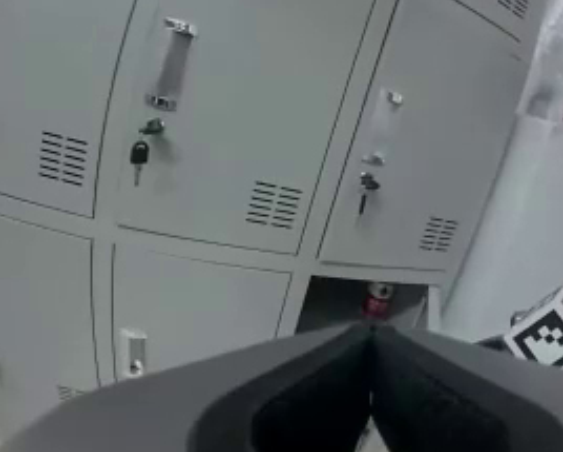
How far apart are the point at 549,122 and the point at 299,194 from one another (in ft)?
1.476

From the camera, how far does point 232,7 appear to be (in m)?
0.343

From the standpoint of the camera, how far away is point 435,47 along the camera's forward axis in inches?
14.97

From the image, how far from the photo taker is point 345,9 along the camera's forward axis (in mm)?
353

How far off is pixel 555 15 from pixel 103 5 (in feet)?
2.820

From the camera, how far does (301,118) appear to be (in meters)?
0.408

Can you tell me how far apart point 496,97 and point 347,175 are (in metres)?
0.298

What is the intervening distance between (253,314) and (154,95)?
35.1 cm

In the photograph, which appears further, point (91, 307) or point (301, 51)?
point (91, 307)

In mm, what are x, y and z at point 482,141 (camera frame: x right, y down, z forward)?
(334, -137, 448)

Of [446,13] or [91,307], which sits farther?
[91,307]

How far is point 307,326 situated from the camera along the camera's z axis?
71.5 cm

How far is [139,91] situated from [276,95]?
0.565ft

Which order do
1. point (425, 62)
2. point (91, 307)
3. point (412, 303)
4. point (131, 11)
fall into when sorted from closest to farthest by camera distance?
point (131, 11) → point (425, 62) → point (91, 307) → point (412, 303)

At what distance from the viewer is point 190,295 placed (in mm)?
497

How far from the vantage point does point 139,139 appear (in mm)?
398

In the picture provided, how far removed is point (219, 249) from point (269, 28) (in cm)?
30.8

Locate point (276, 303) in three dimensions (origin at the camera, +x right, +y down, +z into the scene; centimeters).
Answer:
(-1.0, 12.5, 52.1)

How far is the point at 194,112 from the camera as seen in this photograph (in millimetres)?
392

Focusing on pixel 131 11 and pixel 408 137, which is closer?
pixel 131 11

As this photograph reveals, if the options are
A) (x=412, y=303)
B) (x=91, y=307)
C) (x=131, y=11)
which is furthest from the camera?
(x=412, y=303)

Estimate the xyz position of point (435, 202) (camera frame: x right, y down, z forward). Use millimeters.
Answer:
(254, -34, 484)

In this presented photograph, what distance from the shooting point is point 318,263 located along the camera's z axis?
1.643 ft
